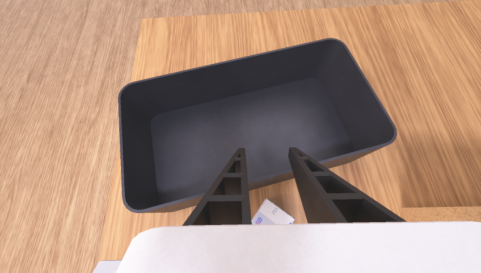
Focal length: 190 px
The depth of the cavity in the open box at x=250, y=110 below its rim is 6.5cm.
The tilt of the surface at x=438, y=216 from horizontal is 90 deg.
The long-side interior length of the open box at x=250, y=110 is 23.8cm.
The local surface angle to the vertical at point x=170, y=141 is 90 deg.
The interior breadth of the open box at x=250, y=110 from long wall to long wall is 12.3cm.
